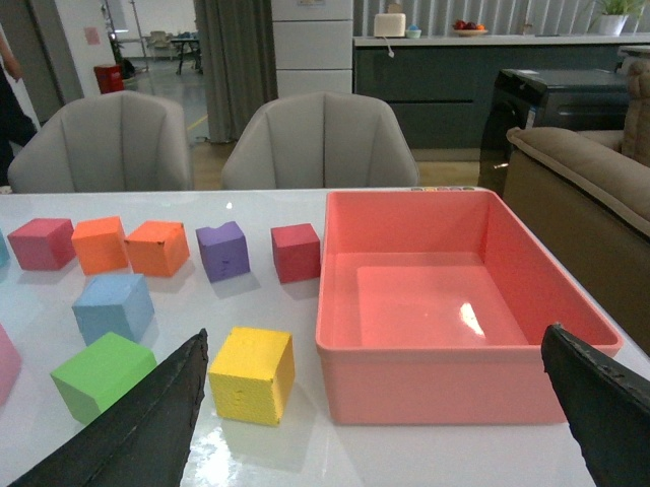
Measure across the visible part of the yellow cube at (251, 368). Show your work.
Physical size ≈ 8.7 cm
Edge pixels: (243, 421), (259, 328)
Size in the image = √((259 − 243)² + (421 − 328)²) = 94 px
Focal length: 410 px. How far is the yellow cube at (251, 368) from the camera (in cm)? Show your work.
Depth = focal length × physical size ÷ size in the image = 410 × 8.7 ÷ 94 = 37.9 cm
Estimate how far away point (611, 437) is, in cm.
7.8
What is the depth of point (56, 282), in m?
0.592
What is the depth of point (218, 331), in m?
0.496
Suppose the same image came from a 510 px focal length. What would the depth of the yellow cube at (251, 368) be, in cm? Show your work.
Depth = focal length × physical size ÷ size in the image = 510 × 8.7 ÷ 94 = 47.2 cm
